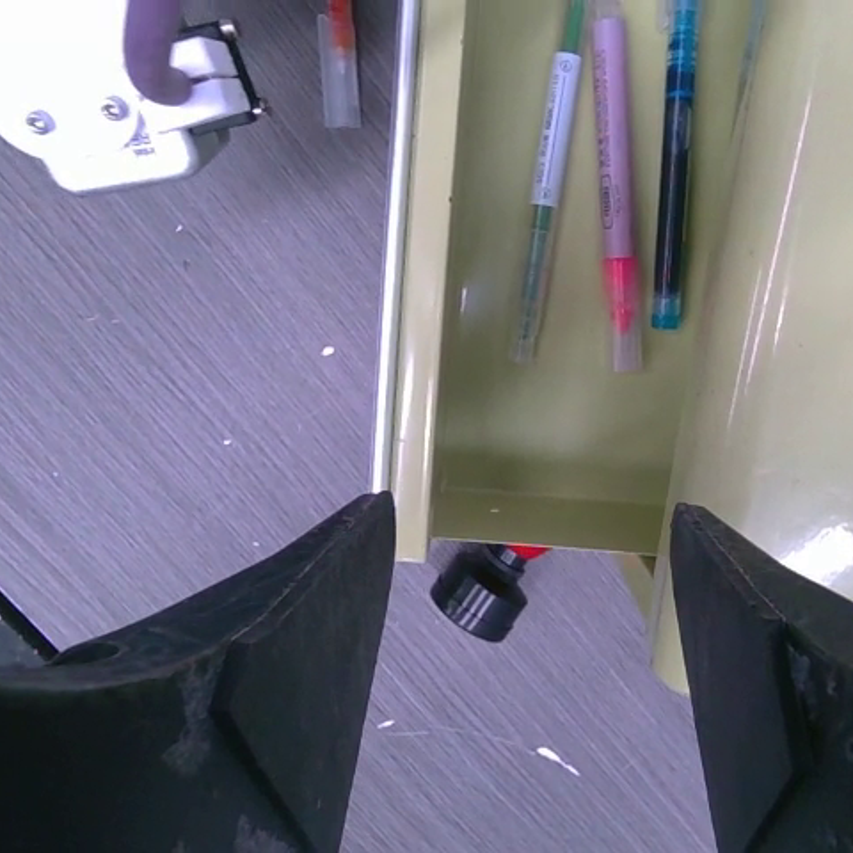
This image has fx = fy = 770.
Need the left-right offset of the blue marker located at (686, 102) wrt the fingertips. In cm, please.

Right: 5.0 cm.

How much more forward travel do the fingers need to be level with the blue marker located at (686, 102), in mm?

Approximately 162 mm.

